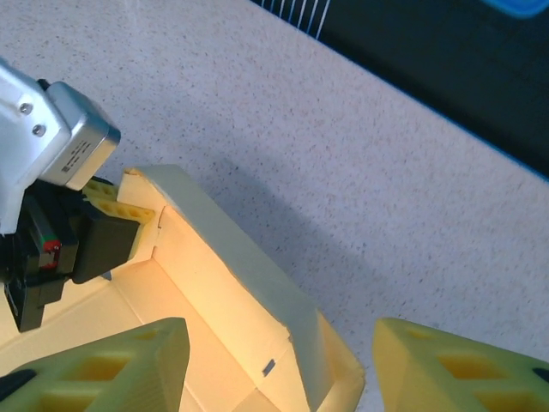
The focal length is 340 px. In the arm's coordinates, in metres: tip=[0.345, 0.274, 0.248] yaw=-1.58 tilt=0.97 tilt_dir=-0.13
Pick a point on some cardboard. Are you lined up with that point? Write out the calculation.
Cardboard: pixel (268, 354)
Where the gripper would land if it went straight down: (237, 372)
Error right in the image ≈ 0.020 m
Error up in the image ≈ 0.010 m
Image right, in the arm's axes = (cos(yaw), sin(yaw)) = (cos(-1.58), sin(-1.58)) = (-0.009, -1.000)
Image up, in the arm's axes = (-sin(yaw), cos(yaw)) = (1.000, -0.009)
Move = error right · image right + error up · image up = 0.020 · (-0.009, -1.000) + 0.010 · (1.000, -0.009) = (0.010, -0.020) m
New position = tip + move = (0.345, 0.274) + (0.010, -0.020) = (0.355, 0.254) m
Distance to move = √(0.010² + (-0.020)²) = 0.022 m
Lined up (within 0.02 m)? 0.022 ≥ 0.02, so no
